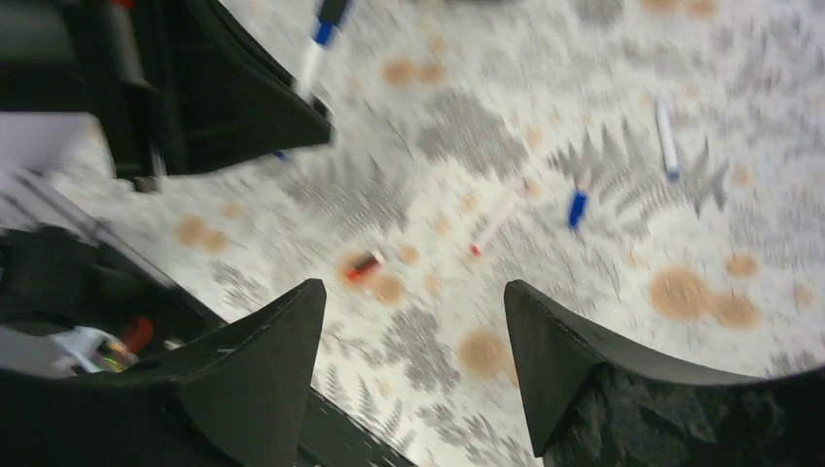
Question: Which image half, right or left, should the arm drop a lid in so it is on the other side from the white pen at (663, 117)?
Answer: Left.

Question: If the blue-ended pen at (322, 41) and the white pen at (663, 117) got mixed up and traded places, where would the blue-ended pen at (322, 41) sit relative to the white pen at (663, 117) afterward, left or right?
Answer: Right.

